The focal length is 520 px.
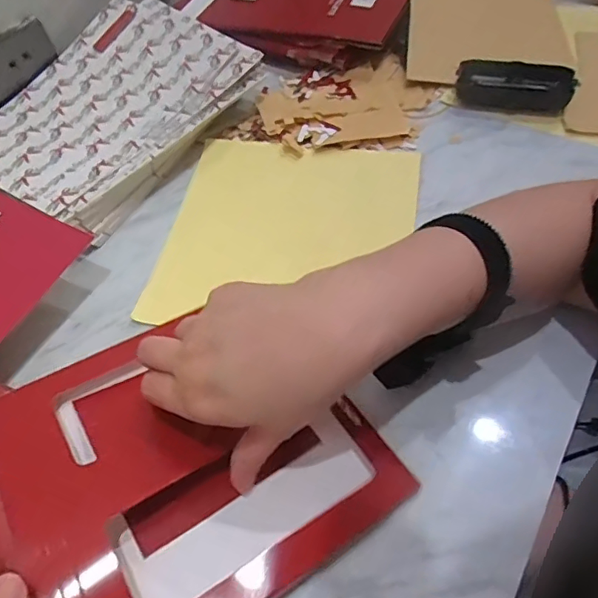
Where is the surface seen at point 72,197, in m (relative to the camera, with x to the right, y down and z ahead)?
(-0.192, -0.087, 0.446)

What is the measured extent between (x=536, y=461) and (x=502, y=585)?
0.08 m

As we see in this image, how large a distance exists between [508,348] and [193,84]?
0.38 m

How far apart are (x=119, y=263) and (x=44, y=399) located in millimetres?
154

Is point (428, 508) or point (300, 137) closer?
point (428, 508)

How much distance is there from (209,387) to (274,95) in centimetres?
39.7

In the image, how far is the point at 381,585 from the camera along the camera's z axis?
0.29 meters

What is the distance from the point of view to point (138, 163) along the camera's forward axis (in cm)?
47.0

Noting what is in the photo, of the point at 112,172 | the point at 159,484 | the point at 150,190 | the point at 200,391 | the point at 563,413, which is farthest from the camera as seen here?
the point at 150,190

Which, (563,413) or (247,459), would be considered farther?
(563,413)

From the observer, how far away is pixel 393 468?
12.49 inches

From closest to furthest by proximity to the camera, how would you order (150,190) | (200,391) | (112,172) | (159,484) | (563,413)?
1. (200,391)
2. (159,484)
3. (563,413)
4. (112,172)
5. (150,190)

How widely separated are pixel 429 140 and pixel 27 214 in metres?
0.37

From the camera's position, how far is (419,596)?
0.29 metres

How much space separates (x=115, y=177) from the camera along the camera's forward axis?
0.46m

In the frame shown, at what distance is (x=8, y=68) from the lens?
1.735 ft

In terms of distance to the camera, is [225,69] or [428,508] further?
[225,69]

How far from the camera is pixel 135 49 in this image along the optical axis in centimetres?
54.5

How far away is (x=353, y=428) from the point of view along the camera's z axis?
332 millimetres

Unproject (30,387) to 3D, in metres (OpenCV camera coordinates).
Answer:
(-0.176, 0.058, 0.344)

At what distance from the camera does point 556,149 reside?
1.642 feet

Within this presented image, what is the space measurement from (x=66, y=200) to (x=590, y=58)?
59.8 centimetres

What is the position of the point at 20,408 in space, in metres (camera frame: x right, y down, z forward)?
(-0.178, 0.070, 0.335)
